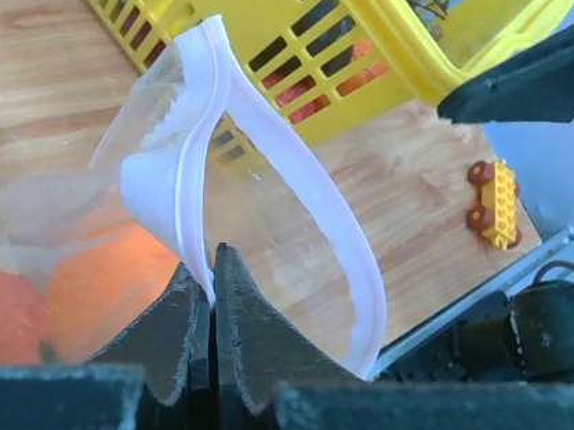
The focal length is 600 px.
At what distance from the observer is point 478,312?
25.21 inches

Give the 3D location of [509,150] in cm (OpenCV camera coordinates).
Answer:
(29.3, -8.6, 82.7)

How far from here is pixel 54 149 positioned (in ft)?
1.380

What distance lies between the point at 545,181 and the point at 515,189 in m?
0.114

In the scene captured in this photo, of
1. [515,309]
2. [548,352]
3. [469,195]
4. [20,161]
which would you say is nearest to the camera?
[20,161]

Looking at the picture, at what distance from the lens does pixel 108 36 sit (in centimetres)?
48.4

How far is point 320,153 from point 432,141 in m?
0.182

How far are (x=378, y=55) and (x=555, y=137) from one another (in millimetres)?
548

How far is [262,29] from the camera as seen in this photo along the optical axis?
0.371 m

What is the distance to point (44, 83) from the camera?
0.434 metres

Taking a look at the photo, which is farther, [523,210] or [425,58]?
[523,210]

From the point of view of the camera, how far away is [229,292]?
0.110 meters

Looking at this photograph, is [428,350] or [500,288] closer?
[428,350]

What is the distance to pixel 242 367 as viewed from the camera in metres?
0.079

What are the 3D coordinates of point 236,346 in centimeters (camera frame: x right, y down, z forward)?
(-0.8, 1.9, 8.7)

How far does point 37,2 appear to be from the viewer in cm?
45.4

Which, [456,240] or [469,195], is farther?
[469,195]

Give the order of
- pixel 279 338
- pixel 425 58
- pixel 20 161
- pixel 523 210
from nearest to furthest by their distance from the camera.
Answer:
pixel 279 338
pixel 425 58
pixel 20 161
pixel 523 210

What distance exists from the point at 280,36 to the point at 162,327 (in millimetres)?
303

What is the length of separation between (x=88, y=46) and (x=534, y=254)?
1.876 feet

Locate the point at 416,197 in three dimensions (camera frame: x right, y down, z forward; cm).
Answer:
(13.5, -1.9, 65.6)

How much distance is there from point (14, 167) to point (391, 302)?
35.8 cm

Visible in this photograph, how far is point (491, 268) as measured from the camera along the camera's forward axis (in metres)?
0.695
